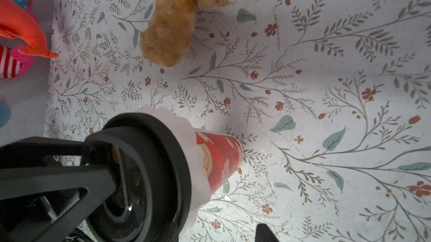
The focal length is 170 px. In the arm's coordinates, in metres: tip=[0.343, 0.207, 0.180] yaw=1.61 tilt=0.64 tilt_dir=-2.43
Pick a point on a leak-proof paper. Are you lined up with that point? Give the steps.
Leak-proof paper: at (197, 196)
Where the gripper would land if lowered vertically: (266, 177)
Error right in the image ≈ -0.018 m
Error up in the image ≈ 0.015 m (measured in the arm's xy plane; from this camera angle, the point appears below the landing spot)
Image right, in the arm's axes = (cos(yaw), sin(yaw)) = (cos(1.61), sin(1.61)) = (-0.039, 0.999)
Image up, in the arm's axes = (-sin(yaw), cos(yaw)) = (-0.999, -0.039)
Move = error right × image right + error up × image up = -0.018 × (-0.039, 0.999) + 0.015 × (-0.999, -0.039) = (-0.014, -0.019) m
Target = tip + move = (0.343, 0.207) + (-0.014, -0.019) = (0.329, 0.188) m
Length of the move = √((-0.014)² + (-0.019)²) = 0.024 m
Lined up (within 0.02 m)? 0.024 ≥ 0.02, so no
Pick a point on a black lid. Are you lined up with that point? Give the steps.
Black lid: at (159, 159)
Where the gripper would land if lowered vertically: (266, 177)
Error right in the image ≈ -0.032 m
Error up in the image ≈ 0.038 m
Image right, in the arm's axes = (cos(yaw), sin(yaw)) = (cos(1.61), sin(1.61)) = (-0.039, 0.999)
Image up, in the arm's axes = (-sin(yaw), cos(yaw)) = (-0.999, -0.039)
Move = error right × image right + error up × image up = -0.032 × (-0.039, 0.999) + 0.038 × (-0.999, -0.039) = (-0.037, -0.033) m
Target = tip + move = (0.343, 0.207) + (-0.037, -0.033) = (0.306, 0.174) m
Length of the move = √((-0.037)² + (-0.033)²) = 0.050 m
Lined up (within 0.02 m)? 0.050 ≥ 0.02, so no
